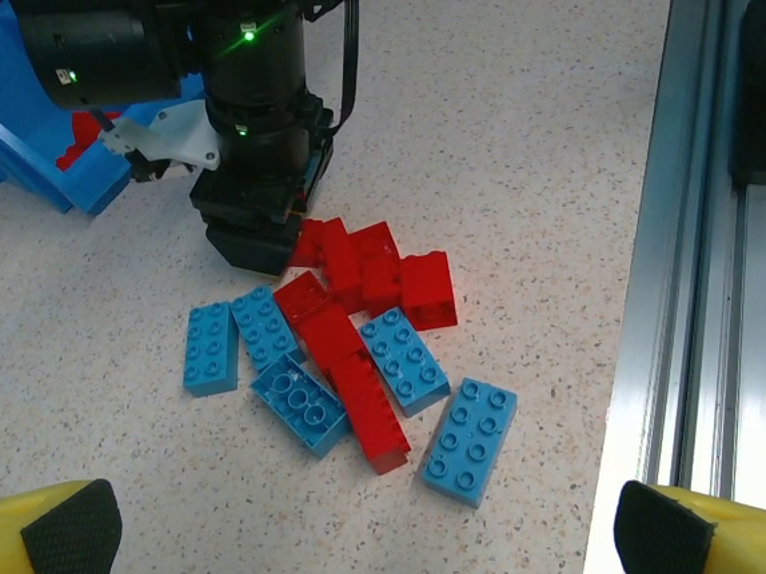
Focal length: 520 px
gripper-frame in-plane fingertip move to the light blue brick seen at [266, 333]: left 69 millimeters; down 96 millimeters
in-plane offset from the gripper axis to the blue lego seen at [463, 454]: right 52 millimeters; down 118 millimeters
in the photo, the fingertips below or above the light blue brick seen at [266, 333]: below
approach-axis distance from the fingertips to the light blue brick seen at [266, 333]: 242 millimeters
